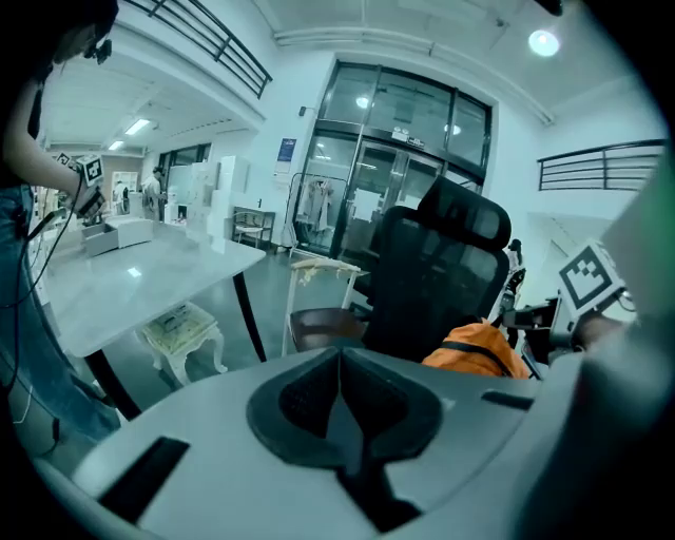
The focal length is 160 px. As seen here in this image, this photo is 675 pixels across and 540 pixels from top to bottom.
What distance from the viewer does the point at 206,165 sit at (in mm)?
2222

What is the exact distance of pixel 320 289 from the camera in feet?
6.602

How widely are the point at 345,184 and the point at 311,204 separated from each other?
0.757 m

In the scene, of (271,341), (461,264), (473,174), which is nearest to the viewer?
(461,264)

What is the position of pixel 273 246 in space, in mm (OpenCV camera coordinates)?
(-1225, -478, 2983)

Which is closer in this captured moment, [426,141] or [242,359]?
[242,359]

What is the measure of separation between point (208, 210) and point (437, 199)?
3535 mm

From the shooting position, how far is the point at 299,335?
0.651 m

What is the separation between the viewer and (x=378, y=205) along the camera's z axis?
9.122 feet

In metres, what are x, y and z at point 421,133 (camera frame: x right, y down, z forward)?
(1.612, -2.607, 2.245)

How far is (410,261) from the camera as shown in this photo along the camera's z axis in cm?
45.5

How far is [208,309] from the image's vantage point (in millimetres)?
1123

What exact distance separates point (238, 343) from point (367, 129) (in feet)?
11.759

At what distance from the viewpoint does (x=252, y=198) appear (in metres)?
2.763

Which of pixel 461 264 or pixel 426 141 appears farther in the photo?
pixel 426 141

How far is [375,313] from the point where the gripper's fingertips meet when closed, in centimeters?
38.2

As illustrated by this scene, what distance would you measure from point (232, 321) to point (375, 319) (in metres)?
1.170

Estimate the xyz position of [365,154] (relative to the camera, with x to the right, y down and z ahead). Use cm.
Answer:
(53.8, -214.2, 252.8)

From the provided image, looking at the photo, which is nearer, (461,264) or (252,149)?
(461,264)

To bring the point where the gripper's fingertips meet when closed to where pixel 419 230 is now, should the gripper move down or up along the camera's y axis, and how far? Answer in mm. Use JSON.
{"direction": "up", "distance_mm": 176}

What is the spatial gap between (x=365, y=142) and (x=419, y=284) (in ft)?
10.270

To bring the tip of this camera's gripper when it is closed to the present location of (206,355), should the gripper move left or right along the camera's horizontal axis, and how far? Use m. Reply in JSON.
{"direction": "left", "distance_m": 0.813}

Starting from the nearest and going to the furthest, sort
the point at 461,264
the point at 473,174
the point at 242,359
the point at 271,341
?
the point at 461,264 → the point at 242,359 → the point at 271,341 → the point at 473,174

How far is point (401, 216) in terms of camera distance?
1.480ft

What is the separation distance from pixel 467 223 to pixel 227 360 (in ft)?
4.407

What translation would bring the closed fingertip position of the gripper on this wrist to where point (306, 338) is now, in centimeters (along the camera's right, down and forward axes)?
(-13.6, 23.7, 53.9)

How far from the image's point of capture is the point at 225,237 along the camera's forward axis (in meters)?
2.614
